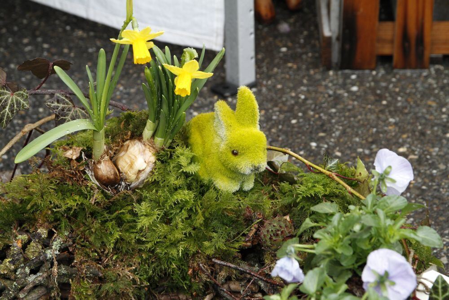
the green flocked bunny figurine distance to camera = 904 mm
the thin twig at 71,93 distance to camera = 985 mm
the pine cone distance to camera = 906 mm
the green plant stem at 109,75 distance to camera = 902 mm
